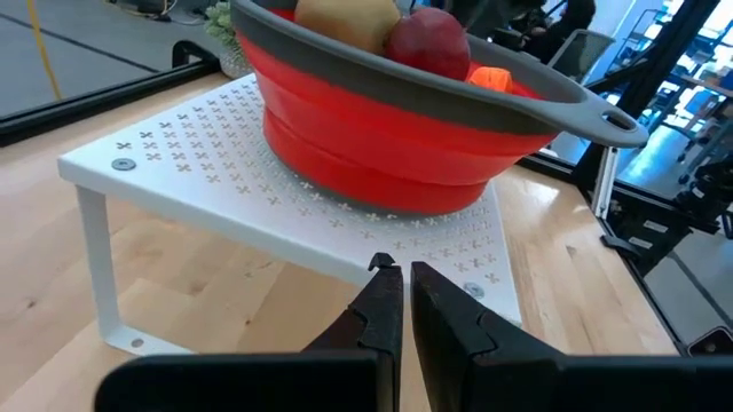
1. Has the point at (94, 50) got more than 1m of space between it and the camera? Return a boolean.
true
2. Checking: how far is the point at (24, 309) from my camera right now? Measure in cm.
24.5
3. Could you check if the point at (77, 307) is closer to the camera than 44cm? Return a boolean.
true
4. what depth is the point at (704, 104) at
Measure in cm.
419.3
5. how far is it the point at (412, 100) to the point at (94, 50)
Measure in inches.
144.6
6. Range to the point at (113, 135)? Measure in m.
0.192
